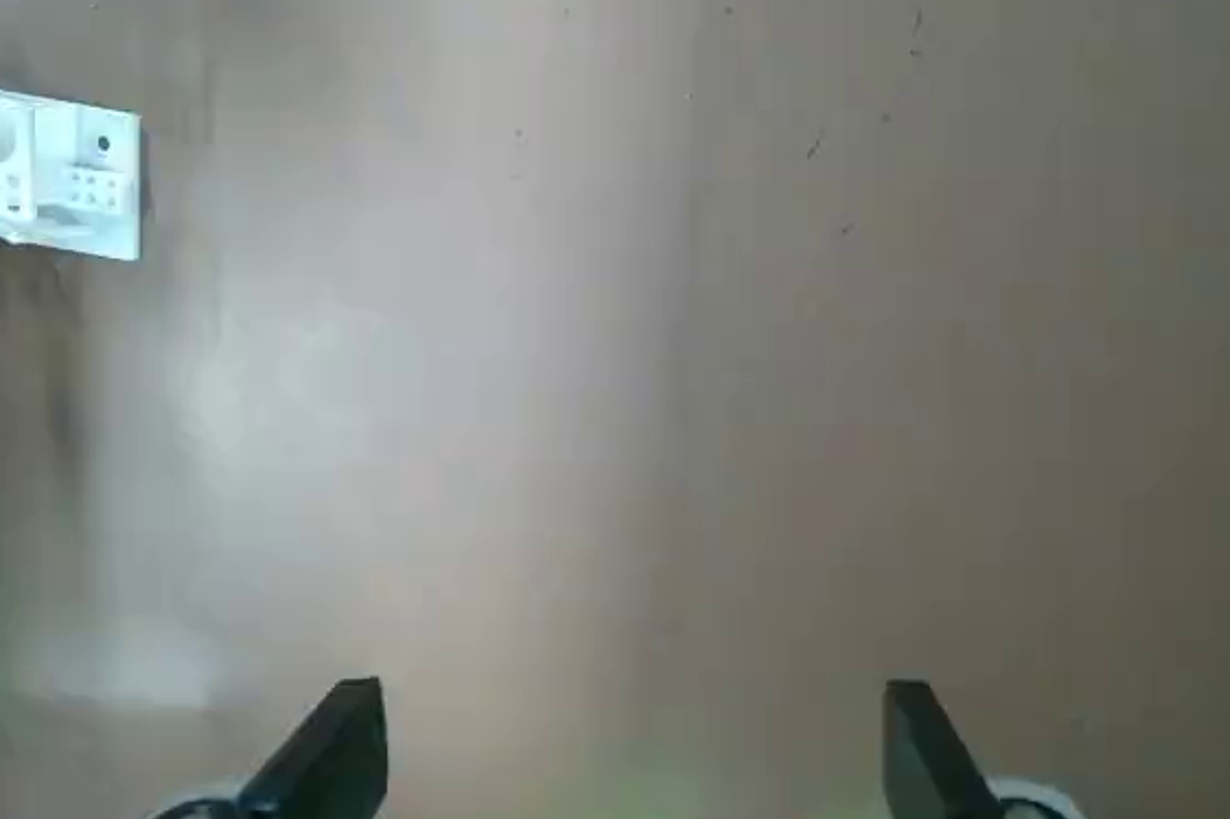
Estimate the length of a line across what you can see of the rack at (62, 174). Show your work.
Physical size ≈ 9.9 cm
Opposite edges: (63, 101), (63, 250)
Size in the image = 250 − 101 = 149 px
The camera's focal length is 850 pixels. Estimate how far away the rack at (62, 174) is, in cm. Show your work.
Distance = focal length × physical size / size in the image = 850 × 9.9 / 149 = 56.5 cm
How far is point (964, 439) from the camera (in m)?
0.582
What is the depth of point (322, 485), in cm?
61.6
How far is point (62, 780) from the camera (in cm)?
68.8
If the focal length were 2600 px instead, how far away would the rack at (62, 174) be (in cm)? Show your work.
Distance = focal length × physical size / size in the image = 2600 × 9.9 / 149 = 172.8 cm
